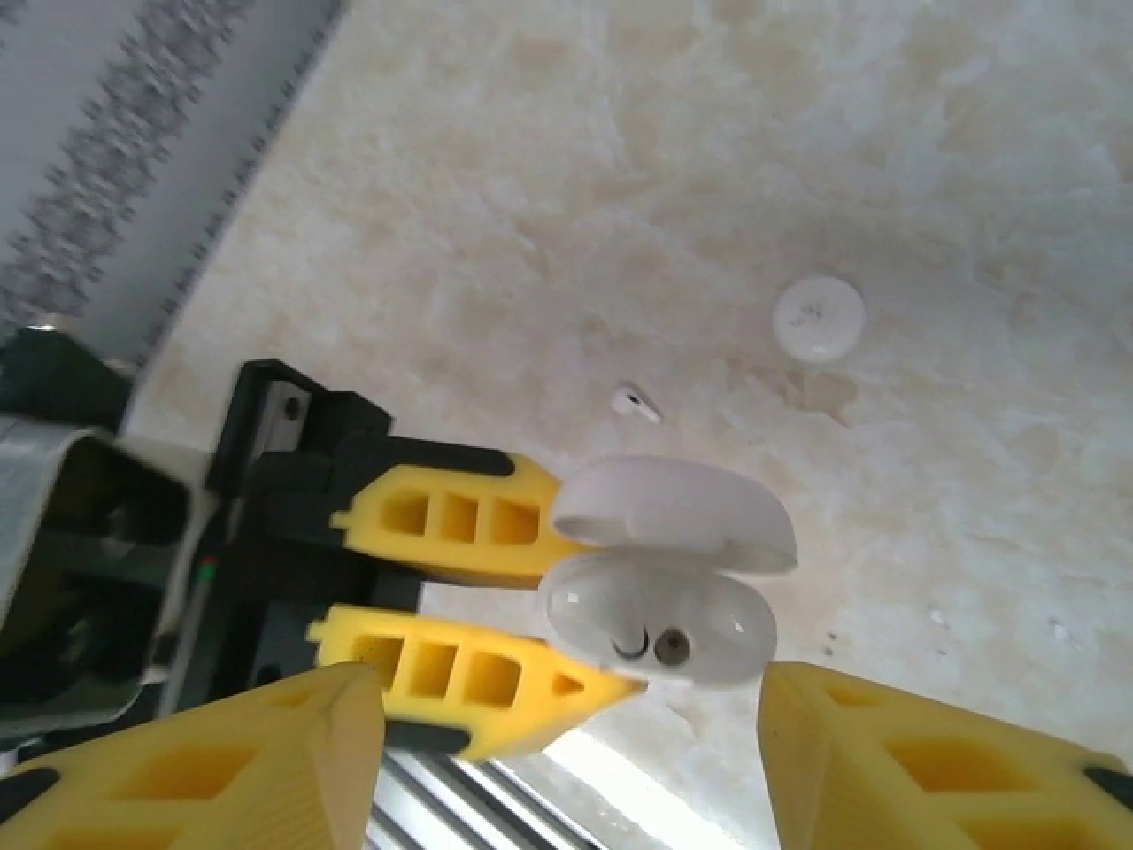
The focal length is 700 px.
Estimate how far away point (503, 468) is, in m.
0.150
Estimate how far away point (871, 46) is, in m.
0.421
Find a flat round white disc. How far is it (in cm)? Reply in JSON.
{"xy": [820, 319], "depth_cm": 37.7}
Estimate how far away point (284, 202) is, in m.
0.590
